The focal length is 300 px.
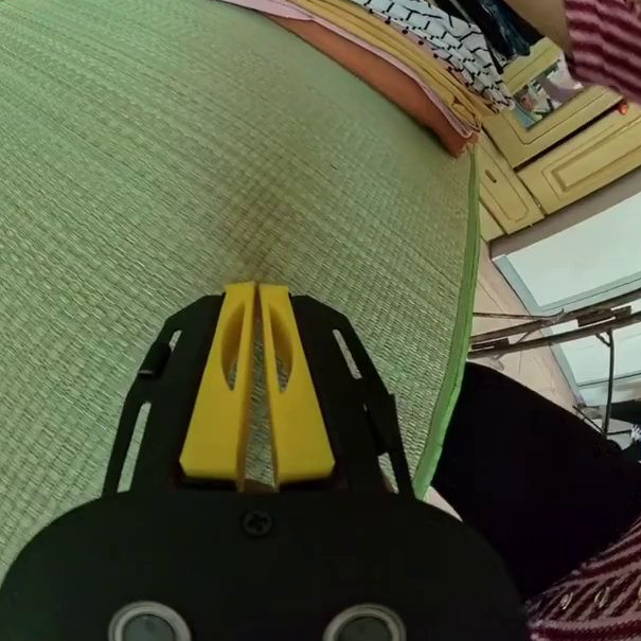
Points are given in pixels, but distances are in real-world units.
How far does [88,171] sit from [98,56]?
0.585 feet

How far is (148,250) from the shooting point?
0.186 metres

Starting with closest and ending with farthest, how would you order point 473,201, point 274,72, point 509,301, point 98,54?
point 98,54
point 274,72
point 473,201
point 509,301

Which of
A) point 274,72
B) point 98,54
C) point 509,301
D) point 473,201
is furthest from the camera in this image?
point 509,301

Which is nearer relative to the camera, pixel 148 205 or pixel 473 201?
pixel 148 205

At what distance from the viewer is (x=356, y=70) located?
0.373 meters

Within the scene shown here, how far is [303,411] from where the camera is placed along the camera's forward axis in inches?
3.03

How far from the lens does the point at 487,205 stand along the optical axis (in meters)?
1.487

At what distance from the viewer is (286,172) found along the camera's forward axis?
26.6 cm

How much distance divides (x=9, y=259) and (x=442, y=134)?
56.3 centimetres

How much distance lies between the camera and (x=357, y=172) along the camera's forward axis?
31.6 centimetres

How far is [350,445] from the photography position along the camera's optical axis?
7.1 centimetres

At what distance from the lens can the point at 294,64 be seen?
0.323 metres

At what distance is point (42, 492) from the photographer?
0.382 feet

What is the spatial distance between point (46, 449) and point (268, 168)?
29.0cm

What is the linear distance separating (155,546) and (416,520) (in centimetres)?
5.0

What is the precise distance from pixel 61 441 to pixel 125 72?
34.8 centimetres

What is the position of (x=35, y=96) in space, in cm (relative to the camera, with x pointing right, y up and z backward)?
(-25.9, 21.4, -14.3)

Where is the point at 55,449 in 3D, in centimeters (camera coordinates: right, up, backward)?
(-15.9, -8.6, -12.8)

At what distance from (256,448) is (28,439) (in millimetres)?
155

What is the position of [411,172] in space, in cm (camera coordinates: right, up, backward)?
(13.0, 19.5, -37.0)

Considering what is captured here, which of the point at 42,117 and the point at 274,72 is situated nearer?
the point at 42,117

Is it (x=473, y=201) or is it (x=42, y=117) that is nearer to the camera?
(x=42, y=117)
